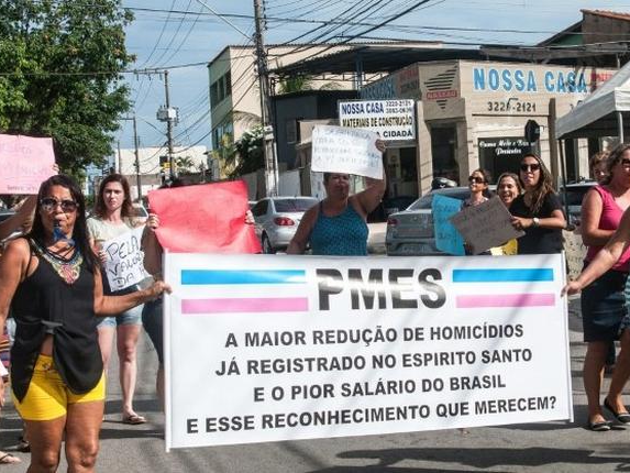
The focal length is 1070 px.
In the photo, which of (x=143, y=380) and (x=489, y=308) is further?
(x=143, y=380)

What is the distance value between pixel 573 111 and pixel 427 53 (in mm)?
30358

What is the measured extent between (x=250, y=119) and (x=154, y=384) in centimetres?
4321

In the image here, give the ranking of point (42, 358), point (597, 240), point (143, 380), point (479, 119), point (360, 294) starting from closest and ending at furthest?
point (42, 358) → point (360, 294) → point (597, 240) → point (143, 380) → point (479, 119)

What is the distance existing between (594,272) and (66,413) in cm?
292

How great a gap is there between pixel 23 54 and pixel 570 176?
18640mm

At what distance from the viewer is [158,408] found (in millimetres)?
8234

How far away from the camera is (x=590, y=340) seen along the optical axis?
6.79m

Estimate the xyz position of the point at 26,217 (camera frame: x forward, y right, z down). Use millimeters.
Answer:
(6215, -1677, -112)

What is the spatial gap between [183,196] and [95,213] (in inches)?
42.9

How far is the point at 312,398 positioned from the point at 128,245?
2.20 m

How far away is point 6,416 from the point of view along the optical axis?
8234mm

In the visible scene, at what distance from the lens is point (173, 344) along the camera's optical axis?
4.86 meters

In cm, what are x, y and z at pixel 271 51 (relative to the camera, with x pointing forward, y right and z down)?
(6898, -284, -1195)

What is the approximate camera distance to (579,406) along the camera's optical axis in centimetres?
763

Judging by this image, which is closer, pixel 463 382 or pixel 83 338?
pixel 83 338

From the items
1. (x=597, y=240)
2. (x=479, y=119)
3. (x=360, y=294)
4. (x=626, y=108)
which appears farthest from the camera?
(x=479, y=119)

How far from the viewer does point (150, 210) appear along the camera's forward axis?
6505 mm

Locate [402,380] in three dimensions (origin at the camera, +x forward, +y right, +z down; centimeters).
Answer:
(527, 43, 71)

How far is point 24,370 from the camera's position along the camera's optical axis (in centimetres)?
442

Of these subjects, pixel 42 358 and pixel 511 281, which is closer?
pixel 42 358

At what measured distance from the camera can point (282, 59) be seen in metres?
69.0

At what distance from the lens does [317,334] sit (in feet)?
16.9
